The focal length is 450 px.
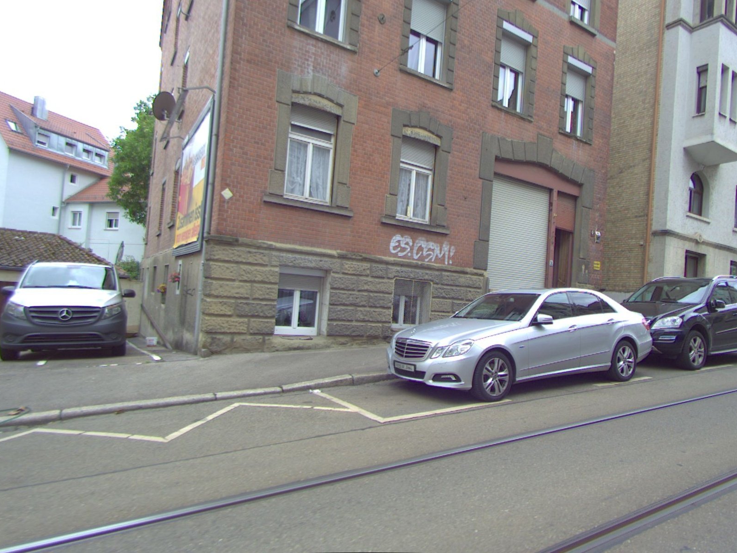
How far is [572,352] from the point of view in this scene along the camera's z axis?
21.8ft

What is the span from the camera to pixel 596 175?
45.1ft

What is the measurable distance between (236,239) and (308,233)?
1456 millimetres

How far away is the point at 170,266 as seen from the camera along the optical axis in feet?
39.5

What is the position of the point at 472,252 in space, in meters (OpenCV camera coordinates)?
(2.56, -0.57, 11.17)

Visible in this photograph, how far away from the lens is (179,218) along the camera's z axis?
10914 mm

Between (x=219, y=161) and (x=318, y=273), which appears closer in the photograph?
(x=219, y=161)

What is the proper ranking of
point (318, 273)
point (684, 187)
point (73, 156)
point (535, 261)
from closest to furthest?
point (318, 273) < point (535, 261) < point (684, 187) < point (73, 156)

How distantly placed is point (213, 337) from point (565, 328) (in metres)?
5.80

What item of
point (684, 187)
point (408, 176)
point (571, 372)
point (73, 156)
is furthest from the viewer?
point (73, 156)

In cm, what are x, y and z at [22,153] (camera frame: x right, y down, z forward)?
(-2504, -854, 3295)

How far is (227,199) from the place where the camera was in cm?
817

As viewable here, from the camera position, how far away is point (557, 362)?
659 centimetres

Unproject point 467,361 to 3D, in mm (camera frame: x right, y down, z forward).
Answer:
(1236, 1019, 5660)

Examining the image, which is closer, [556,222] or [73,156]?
[556,222]

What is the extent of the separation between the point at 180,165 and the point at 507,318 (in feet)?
30.9

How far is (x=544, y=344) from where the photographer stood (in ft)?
20.9

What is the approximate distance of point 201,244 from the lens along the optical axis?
8.44 meters

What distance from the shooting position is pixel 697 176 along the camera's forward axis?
17.3 m

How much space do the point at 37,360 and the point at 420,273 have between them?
7259 mm

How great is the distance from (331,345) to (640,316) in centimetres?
560

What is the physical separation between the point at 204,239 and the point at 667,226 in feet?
50.9
